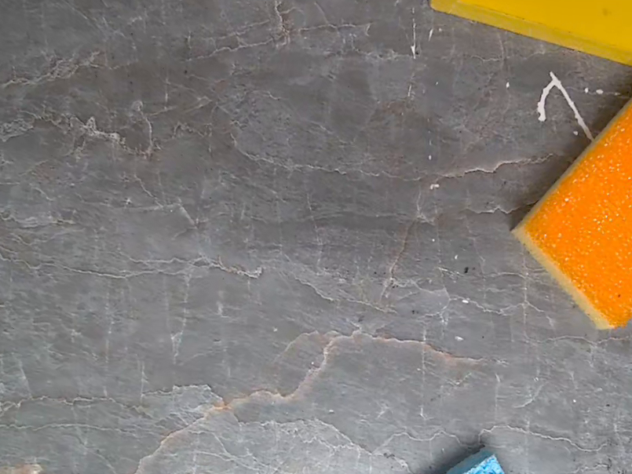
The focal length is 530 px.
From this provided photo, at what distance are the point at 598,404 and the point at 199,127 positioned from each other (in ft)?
0.824

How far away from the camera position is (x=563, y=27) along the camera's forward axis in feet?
0.924

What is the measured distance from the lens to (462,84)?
288mm

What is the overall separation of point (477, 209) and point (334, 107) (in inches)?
3.59

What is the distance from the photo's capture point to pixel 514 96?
0.944 feet

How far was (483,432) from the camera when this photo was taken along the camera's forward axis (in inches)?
10.40

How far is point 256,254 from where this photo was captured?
0.276 metres

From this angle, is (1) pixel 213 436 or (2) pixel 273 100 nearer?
(1) pixel 213 436

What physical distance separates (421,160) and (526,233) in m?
0.065

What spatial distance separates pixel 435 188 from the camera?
11.07 inches

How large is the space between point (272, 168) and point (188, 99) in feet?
0.178

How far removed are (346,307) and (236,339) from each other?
0.059 metres

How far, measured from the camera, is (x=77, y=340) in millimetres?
271

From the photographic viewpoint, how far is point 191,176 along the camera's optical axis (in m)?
0.282

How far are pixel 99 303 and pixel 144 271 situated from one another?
0.027 metres

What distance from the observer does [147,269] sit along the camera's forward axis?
276 millimetres

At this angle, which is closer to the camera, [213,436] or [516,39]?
[213,436]

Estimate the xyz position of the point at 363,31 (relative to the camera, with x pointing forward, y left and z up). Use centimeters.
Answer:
(29.1, -2.6, 10.0)

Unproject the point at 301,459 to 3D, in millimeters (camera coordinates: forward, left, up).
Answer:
(263, 8, -108)

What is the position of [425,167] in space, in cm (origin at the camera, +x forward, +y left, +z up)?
(28.2, -5.9, 3.3)
